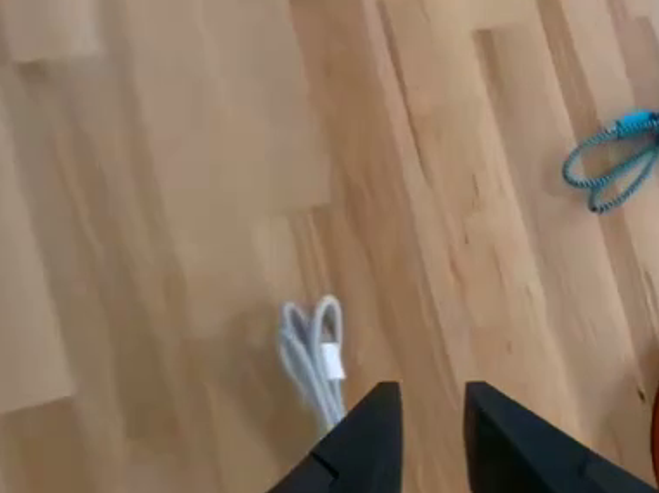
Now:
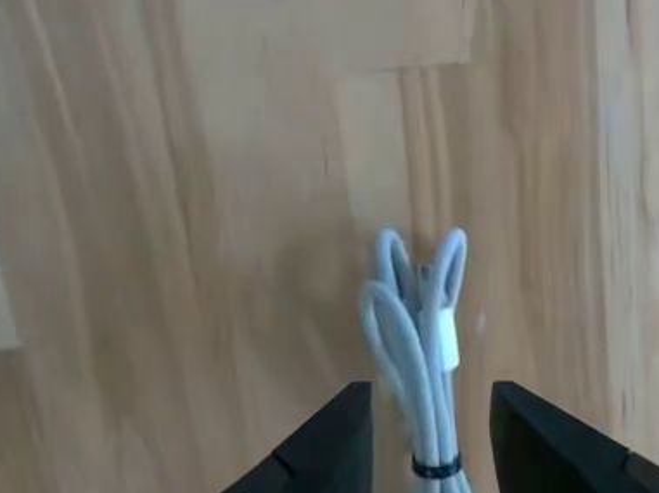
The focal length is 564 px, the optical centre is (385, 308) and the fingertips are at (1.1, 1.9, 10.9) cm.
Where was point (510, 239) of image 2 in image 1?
[371, 303]
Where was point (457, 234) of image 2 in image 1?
[328, 298]
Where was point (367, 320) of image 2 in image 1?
[281, 355]
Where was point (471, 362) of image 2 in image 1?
[357, 381]
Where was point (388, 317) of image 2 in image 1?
[292, 351]
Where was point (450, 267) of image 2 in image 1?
[325, 315]
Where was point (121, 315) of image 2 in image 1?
[136, 370]
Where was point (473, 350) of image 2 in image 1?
[357, 373]
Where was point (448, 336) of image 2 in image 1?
[333, 360]
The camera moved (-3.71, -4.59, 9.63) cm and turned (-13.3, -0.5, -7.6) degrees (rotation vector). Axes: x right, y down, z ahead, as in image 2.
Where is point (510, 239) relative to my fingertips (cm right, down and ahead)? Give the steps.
Same point in image 1: (371, 303)
Lens distortion: small
With the camera's turn undone = (371, 303) rotated by (13.3, 0.5, 7.6) degrees = (385, 168)
Parallax in x = 385 - 510 = -125 px
Pixels from centre = 385 - 385 = 0 px
Depth = (focal length · move right - pixels from centre · move ahead) / parallax = (564 · (-3.71) - 0 · 9.63) / (-125) = (-2092.44 - 0) / (-125) = -2092.44 / (-125) = 16.7 cm
Right of the camera = (x - centre x) · depth / focal length = (510 - 385) · 16.7 / 564 = 3.7 cm
Down from the camera = (y - centre y) · depth / focal length = (239 - 308) · 16.7 / 564 = -2.0 cm
From the fingertips = (right, down, depth) - fingertips = (3.7, -2.0, 16.7) - (1.1, 1.9, 10.9) = (2.6, -3.9, 5.8) cm
Between the fingers? no
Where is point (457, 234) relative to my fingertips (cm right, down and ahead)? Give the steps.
Same point in image 1: (328, 298)
Lens distortion: small
With the camera's turn undone = (328, 298) rotated by (13.3, 0.5, 7.6) degrees = (342, 157)
Parallax in x = 342 - 457 = -115 px
Pixels from centre = 342 - 385 = -43 px
Depth = (focal length · move right - pixels from centre · move ahead) / parallax = (564 · (-3.71) - (-43) · 9.63) / (-115) = (-2092.44 - (-414.09)) / (-115) = -1678.35 / (-115) = 14.6 cm
Right of the camera = (x - centre x) · depth / focal length = (457 - 385) · 14.6 / 564 = 1.9 cm
Down from the camera = (y - centre y) · depth / focal length = (234 - 308) · 14.6 / 564 = -1.9 cm
From the fingertips = (right, down, depth) - fingertips = (1.9, -1.9, 14.6) - (1.1, 1.9, 10.9) = (0.8, -3.8, 3.7) cm
Between the fingers? no
